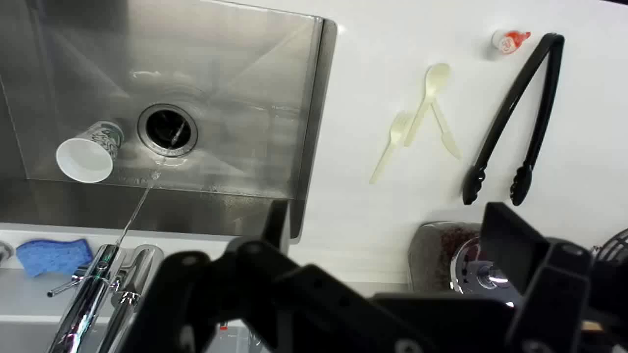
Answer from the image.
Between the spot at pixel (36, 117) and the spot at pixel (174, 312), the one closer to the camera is the spot at pixel (174, 312).
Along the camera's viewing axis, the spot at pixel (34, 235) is 0.629 m out.
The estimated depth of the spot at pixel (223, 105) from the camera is 0.722 m.
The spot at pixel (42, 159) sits 0.730 m from the camera.
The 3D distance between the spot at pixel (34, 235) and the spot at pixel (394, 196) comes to 0.651 m.
